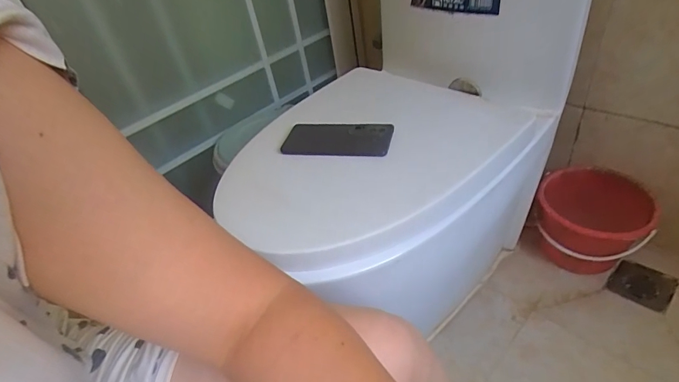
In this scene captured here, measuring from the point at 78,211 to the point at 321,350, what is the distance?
0.521 ft

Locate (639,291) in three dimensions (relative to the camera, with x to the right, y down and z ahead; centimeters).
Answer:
(63.0, 21.0, 82.9)

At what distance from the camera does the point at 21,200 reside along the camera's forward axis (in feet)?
0.559

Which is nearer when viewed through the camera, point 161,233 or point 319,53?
point 161,233

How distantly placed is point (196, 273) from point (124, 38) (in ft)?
2.333

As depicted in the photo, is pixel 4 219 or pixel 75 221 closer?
pixel 4 219

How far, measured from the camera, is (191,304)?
9.68 inches

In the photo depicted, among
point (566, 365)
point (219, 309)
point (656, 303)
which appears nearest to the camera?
point (219, 309)

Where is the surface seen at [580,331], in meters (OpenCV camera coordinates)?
(0.476, 0.277, 0.780)

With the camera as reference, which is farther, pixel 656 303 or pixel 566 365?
pixel 656 303

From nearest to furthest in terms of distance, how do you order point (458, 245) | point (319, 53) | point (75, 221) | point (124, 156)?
point (75, 221)
point (124, 156)
point (458, 245)
point (319, 53)

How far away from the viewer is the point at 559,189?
0.885 m

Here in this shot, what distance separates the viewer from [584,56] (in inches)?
30.99

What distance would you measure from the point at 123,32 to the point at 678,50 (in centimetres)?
101.9

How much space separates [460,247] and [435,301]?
14.4 cm

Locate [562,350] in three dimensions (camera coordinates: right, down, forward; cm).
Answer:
(42.7, 30.6, 75.5)

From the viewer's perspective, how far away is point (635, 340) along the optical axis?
2.485ft

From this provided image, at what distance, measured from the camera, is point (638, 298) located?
819mm

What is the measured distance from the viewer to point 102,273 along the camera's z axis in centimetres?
20.7

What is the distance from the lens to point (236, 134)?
1.019 metres

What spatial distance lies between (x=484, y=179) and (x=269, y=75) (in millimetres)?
693

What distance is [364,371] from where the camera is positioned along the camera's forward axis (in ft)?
0.802

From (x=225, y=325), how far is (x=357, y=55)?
1.221 m
